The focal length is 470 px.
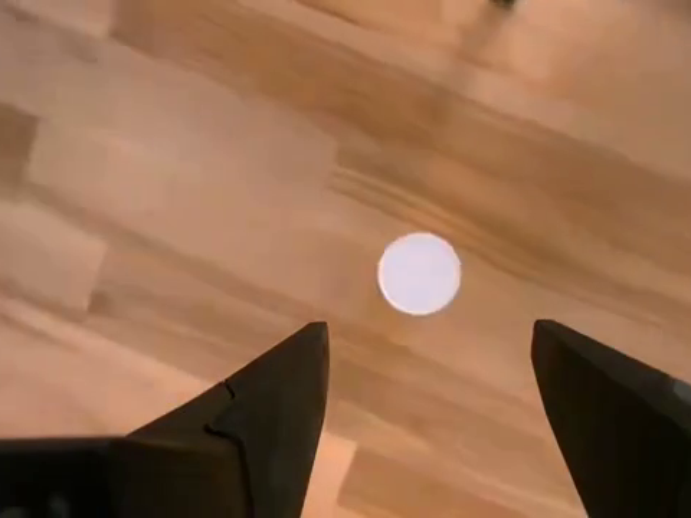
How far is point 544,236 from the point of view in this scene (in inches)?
7.76

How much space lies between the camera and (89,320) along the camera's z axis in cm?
23.4

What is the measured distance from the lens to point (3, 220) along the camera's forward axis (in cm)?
23.6

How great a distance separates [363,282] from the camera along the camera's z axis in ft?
0.694

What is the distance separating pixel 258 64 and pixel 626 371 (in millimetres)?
193

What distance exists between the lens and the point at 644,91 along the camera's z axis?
0.609 ft

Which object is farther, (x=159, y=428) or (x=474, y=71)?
(x=474, y=71)

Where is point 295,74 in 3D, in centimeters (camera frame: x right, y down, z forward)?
(-2.1, -8.1, 20.9)

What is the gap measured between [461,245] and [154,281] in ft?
0.468

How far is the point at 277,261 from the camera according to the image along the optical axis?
21.7cm

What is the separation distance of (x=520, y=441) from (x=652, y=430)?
6.38 inches

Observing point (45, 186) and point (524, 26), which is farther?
point (45, 186)

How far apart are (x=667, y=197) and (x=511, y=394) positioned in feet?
0.361

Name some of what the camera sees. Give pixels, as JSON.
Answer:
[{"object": "white cap", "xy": [419, 274]}]

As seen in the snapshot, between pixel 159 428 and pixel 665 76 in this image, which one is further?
pixel 665 76

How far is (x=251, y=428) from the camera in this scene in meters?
0.063

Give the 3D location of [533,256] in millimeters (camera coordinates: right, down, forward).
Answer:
(83, -1, 199)

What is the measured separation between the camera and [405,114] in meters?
0.202
